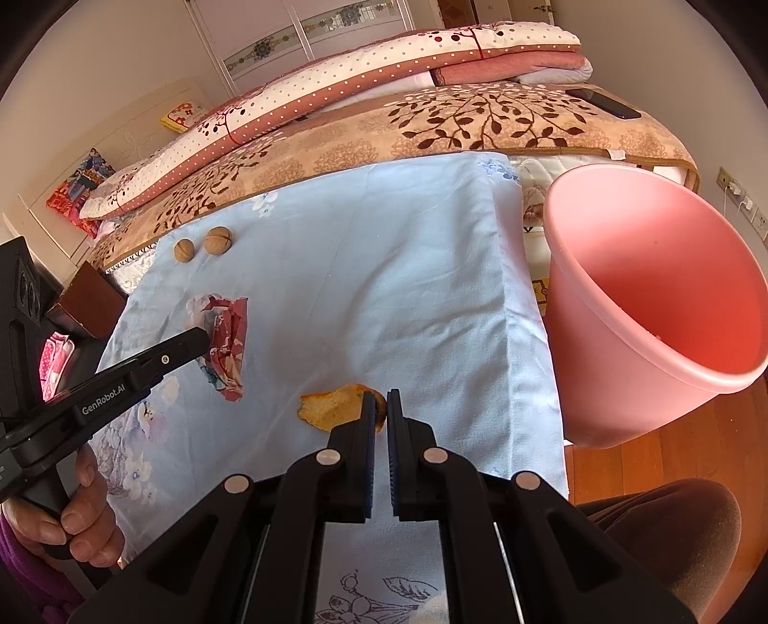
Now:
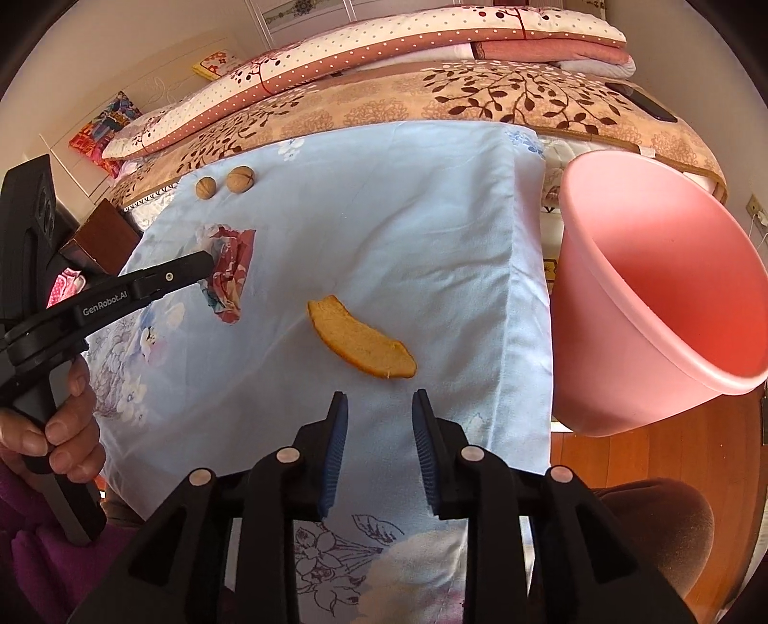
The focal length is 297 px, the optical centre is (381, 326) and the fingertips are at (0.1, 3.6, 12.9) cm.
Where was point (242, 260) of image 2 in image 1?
[238, 334]
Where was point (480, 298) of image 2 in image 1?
[480, 349]
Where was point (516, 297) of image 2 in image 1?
[516, 342]
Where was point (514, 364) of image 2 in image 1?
[523, 411]
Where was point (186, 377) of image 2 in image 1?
[191, 454]
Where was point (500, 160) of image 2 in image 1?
[478, 195]
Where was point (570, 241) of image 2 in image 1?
[558, 268]
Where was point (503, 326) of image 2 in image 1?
[507, 376]
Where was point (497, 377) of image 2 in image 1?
[508, 429]
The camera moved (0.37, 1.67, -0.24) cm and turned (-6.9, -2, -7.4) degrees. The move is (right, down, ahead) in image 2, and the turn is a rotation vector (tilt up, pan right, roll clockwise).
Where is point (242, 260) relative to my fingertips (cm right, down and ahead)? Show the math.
Match in image 1: (238, 334)
Lens distortion: too large to triangulate
Depth by eye: about 18.6 cm
Right of the camera: about -9.6 cm
Down from the camera: about -4.5 cm
From the fingertips = (right, down, depth) - fingertips = (-9.6, -4.5, 18.6) - (0.1, 3.6, 12.9) = (-9.7, -8.1, 5.7) cm
Between the fingers? no
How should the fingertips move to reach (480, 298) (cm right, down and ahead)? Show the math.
Match in image 1: (480, 349)
Lens distortion: too large to triangulate
Depth by eye: about 15.8 cm
Right of the camera: about 5.5 cm
Down from the camera: about -1.5 cm
From the fingertips = (right, down, depth) - fingertips = (5.5, -1.5, 15.8) - (0.1, 3.6, 12.9) = (5.4, -5.1, 2.9) cm
Between the fingers? no
